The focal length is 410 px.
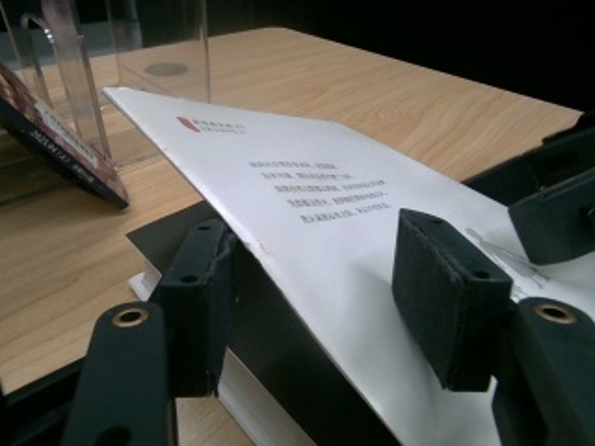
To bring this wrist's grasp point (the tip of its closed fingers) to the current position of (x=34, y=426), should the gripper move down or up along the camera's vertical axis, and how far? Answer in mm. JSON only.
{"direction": "down", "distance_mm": 22}

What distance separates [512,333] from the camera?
0.209 ft

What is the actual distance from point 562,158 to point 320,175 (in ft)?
0.44

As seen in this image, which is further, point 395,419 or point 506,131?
point 506,131

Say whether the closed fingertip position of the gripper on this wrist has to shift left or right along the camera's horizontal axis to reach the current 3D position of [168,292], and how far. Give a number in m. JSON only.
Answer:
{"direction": "left", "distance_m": 0.025}

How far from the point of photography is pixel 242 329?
13.3cm

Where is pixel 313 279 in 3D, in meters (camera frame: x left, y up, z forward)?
(-0.003, -0.012, 0.085)

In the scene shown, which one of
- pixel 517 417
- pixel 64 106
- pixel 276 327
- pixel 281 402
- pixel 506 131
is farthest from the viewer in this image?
pixel 506 131

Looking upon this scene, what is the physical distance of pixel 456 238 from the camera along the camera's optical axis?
0.08m

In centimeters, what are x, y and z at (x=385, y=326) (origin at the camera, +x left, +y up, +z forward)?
(-1.9, -2.2, 8.8)

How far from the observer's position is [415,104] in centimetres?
40.1

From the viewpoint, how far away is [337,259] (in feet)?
0.31

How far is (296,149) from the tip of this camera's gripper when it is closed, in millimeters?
52

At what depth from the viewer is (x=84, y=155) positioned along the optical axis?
0.20 m

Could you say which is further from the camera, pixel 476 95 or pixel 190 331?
pixel 476 95

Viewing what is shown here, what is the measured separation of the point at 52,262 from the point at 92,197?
0.06 metres

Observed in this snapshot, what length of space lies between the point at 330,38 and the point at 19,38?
1436 millimetres

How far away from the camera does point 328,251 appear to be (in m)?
0.10

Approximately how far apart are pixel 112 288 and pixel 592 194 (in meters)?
0.19

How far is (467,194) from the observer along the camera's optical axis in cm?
20.1

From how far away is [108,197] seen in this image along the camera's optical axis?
21.5 centimetres

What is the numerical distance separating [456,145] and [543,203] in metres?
0.21

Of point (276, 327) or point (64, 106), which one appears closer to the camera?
point (276, 327)

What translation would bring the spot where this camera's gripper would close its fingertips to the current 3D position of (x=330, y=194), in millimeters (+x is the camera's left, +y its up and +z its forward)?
(-6, 17, 12)

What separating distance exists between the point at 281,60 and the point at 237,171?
0.43m

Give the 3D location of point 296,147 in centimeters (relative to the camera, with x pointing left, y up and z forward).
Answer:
(0.1, 2.9, 15.4)

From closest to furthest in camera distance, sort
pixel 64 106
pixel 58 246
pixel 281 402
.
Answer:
pixel 281 402 → pixel 58 246 → pixel 64 106
